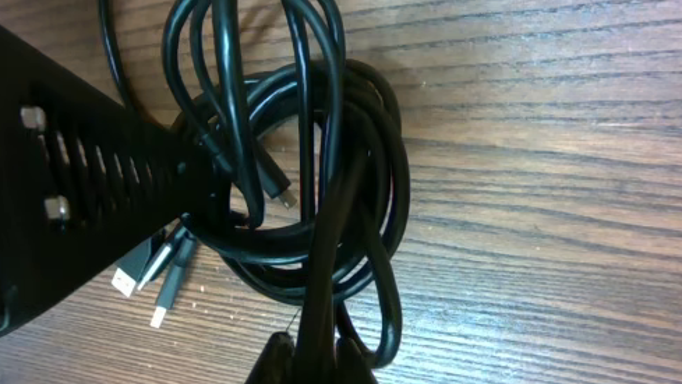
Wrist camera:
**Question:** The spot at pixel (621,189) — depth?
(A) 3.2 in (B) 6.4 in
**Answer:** (B) 6.4 in

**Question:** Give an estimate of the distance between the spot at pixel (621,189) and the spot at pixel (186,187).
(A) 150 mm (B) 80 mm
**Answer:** (A) 150 mm

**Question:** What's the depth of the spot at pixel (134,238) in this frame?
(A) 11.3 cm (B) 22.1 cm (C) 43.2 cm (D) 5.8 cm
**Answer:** (A) 11.3 cm

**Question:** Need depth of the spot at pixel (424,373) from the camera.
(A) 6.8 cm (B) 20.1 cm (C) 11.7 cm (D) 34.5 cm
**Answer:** (B) 20.1 cm

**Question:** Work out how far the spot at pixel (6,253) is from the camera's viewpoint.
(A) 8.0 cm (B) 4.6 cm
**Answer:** (A) 8.0 cm

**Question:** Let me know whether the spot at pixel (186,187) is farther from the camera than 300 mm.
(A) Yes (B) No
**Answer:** (B) No

